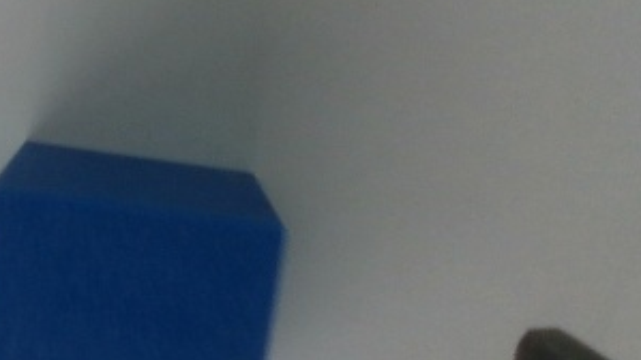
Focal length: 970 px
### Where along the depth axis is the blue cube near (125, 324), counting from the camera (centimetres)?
About 16.4 centimetres.

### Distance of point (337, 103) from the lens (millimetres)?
That's 210 millimetres.

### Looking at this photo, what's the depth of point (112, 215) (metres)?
That's 0.161 metres.

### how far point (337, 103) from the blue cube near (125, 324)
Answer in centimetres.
Best guess: 7.2 centimetres.

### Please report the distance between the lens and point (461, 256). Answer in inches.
Depth: 8.7 inches.

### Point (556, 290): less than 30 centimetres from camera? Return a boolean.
true

